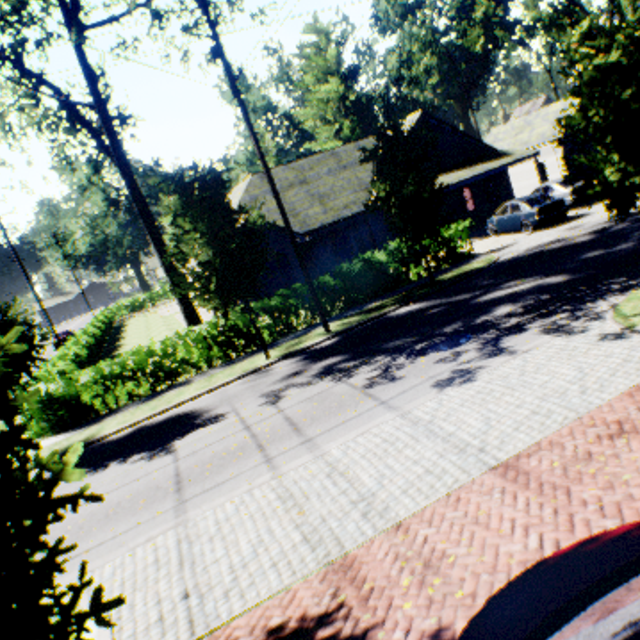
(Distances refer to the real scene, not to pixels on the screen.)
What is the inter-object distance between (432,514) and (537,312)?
844 centimetres

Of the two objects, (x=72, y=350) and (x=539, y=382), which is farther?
(x=72, y=350)

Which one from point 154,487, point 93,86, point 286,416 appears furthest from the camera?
point 93,86

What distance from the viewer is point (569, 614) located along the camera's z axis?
3009 millimetres

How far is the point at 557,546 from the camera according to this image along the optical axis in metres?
5.54

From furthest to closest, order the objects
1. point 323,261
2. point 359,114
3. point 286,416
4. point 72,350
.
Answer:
point 359,114 → point 323,261 → point 72,350 → point 286,416

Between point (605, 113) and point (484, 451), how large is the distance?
26.0 ft

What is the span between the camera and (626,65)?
11075 mm

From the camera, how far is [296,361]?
1908cm

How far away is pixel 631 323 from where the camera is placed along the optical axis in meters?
11.1

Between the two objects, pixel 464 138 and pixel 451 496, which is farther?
pixel 464 138

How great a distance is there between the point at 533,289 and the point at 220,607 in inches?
507

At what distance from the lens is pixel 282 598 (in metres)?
7.11

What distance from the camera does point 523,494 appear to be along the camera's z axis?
692cm

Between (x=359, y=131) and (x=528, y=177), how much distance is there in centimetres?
2848

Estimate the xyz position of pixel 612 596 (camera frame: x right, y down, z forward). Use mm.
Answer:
(1576, 1490, 2895)

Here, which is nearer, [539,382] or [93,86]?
[539,382]

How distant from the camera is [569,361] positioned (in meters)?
10.6

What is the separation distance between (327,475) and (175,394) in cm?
1164

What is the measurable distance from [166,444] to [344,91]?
59.9m

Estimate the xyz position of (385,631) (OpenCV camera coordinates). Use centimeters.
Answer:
(65, 305, 545)

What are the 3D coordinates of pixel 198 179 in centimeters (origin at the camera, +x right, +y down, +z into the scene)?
(-380, -447, 1879)

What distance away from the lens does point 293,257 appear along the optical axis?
32.4 metres
